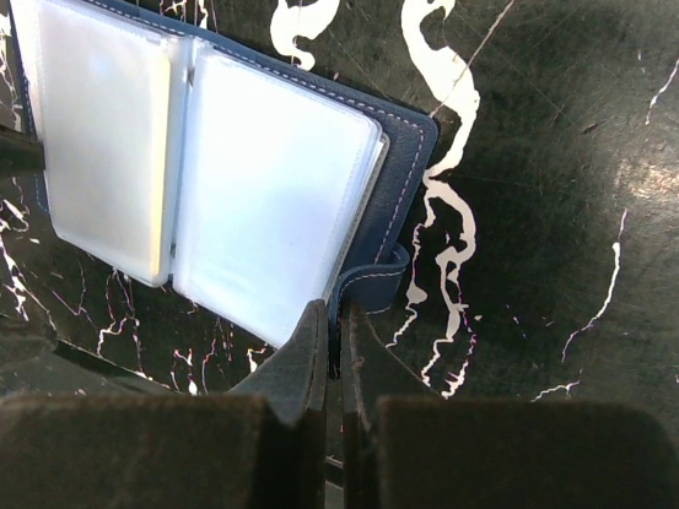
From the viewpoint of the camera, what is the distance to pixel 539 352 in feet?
0.513

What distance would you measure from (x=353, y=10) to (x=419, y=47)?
0.021m

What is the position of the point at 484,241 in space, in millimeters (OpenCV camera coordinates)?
(44, -4, 146)

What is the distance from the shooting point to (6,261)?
25.4 centimetres

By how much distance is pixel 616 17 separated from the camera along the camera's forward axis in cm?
10.9

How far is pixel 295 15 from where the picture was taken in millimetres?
138

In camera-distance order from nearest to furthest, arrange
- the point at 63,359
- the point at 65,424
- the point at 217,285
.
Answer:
1. the point at 65,424
2. the point at 217,285
3. the point at 63,359

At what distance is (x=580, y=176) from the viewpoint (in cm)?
12.8

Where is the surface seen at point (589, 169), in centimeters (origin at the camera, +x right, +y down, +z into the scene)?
(6.6, -2.2, 12.6)

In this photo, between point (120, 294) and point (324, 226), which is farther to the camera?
point (120, 294)

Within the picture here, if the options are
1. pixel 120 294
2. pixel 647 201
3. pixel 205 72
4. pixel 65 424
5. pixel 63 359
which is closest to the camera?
pixel 65 424

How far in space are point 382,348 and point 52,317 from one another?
9.01 inches

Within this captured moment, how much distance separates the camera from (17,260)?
0.819ft

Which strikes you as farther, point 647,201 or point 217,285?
point 217,285

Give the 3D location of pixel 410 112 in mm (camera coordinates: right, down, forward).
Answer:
(20, -40, 135)

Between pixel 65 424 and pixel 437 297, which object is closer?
pixel 65 424

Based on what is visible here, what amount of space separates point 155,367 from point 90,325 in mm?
42

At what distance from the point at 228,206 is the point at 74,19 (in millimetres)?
78

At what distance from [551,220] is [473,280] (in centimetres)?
3.1

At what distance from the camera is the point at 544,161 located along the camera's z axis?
0.424 ft

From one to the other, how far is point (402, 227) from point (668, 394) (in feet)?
0.315

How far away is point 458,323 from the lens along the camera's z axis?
0.163 meters

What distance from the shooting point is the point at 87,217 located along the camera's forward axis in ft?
0.635
